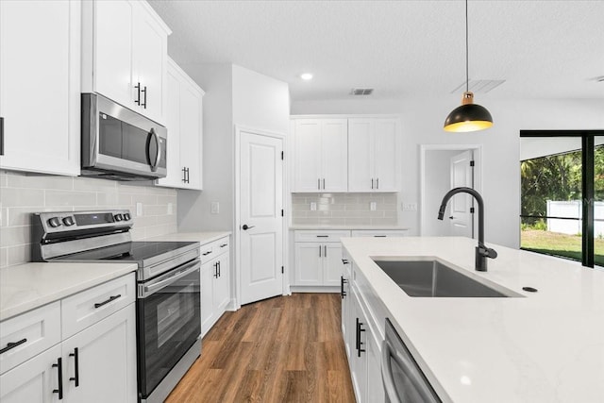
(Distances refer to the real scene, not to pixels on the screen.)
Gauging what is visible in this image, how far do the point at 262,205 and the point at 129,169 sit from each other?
201 cm

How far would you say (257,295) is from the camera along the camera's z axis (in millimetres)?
3811

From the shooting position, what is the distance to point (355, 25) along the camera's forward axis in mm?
2914

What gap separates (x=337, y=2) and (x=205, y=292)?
262cm

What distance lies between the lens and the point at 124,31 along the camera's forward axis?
1967mm

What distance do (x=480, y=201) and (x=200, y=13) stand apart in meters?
2.61

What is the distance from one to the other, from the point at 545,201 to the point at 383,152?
9.64 feet

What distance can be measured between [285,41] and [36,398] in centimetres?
315

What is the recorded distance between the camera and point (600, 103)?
491 centimetres

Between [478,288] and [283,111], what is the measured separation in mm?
3347

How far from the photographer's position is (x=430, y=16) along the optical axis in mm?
2768

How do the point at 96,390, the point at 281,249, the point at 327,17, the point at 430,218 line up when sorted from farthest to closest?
the point at 430,218 → the point at 281,249 → the point at 327,17 → the point at 96,390

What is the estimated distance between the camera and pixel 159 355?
1828mm

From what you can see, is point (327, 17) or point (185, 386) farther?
point (327, 17)

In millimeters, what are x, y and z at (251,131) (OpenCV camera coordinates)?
(-592, -819, 3805)

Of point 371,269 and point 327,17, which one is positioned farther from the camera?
point 327,17

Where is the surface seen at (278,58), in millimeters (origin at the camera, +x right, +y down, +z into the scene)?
(-254, -1564, 3561)

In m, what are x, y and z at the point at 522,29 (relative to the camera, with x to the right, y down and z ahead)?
(2.01, -1.56, 2.95)

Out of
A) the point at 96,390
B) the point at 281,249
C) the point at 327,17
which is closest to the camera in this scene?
the point at 96,390

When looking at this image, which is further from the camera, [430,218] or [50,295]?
[430,218]

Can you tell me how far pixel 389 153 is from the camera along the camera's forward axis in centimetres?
461

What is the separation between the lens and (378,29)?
2.98 meters

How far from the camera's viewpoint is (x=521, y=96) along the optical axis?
481cm
